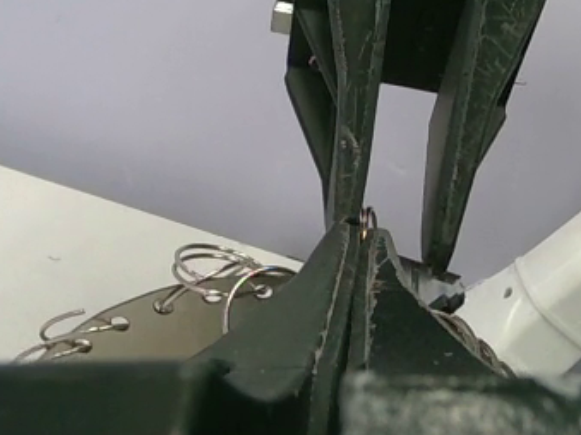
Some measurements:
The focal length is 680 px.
1. Is the surface at (299, 235) in front of the surface at (551, 393), as seen from the camera? Answer yes or no.
no
2. What is the depth value of the surface at (172, 12) in millimetres? A rough figure will do. Write numbers in words.
six hundred forty-one millimetres
3. Estimate the distance from the camera to the surface at (155, 280). Measure in millimetres. A rough figure will do. Write numbers in words.
six hundred three millimetres
4. In this photo, does the surface at (314, 134) lie less than 350 millimetres from the point the shot was taken from? Answer yes or no.
yes
5. Tell me if the surface at (203, 62) is beyond 1500 millimetres from the camera. Answer yes or no.
no
